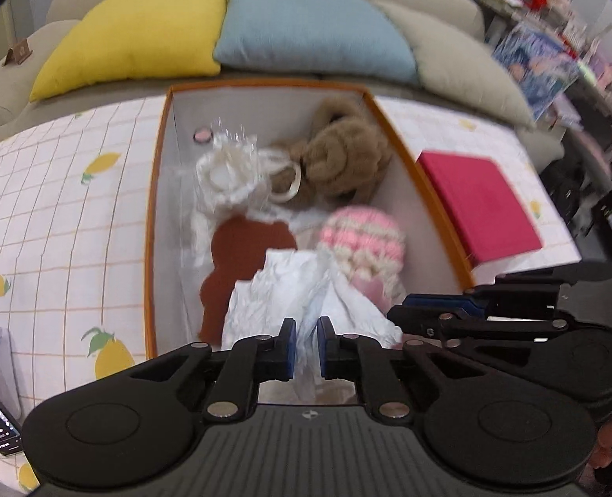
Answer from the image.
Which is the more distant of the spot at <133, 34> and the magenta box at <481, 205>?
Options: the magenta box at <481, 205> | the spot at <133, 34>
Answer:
the spot at <133, 34>
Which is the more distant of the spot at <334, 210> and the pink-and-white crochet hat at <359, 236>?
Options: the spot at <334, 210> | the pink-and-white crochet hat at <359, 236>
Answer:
the spot at <334, 210>
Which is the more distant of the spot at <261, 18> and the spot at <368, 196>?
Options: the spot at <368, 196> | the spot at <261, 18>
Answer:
the spot at <261, 18>
